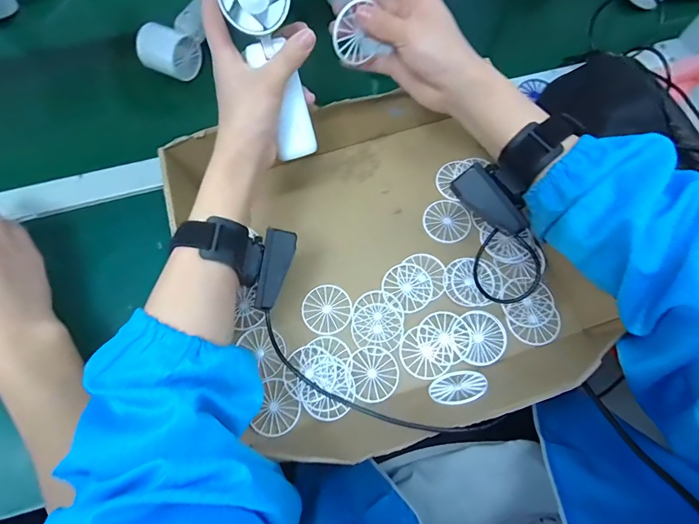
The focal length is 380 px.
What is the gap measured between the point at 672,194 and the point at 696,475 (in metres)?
0.188

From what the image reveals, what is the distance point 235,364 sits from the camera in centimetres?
26.3

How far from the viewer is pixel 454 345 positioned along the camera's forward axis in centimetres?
36.5

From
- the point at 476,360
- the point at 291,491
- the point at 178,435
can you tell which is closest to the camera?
the point at 178,435

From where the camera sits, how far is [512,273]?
39.2 centimetres

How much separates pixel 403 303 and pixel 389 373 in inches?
2.76

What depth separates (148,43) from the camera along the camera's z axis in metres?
0.472

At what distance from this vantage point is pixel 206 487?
21.0 cm

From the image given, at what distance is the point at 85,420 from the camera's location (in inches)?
9.08

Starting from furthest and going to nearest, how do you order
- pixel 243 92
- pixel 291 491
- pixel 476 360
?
pixel 476 360 > pixel 243 92 > pixel 291 491

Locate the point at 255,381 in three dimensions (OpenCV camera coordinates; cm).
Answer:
(-6.7, 8.6, 27.4)

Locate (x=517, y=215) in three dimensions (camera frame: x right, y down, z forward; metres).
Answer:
(0.141, -0.039, 0.320)

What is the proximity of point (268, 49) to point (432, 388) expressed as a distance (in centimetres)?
32.7

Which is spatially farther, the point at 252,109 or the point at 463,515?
the point at 463,515

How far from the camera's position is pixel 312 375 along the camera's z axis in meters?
0.358

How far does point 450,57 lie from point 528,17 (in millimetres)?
912

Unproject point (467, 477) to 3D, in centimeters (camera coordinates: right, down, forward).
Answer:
(13.0, 23.8, 42.0)

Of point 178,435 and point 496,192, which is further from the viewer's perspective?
point 496,192

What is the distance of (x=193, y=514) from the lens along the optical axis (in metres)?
0.200

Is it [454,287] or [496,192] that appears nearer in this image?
[496,192]

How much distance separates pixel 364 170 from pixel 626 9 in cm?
46.1

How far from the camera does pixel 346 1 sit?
1.034ft

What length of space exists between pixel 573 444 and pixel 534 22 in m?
1.053
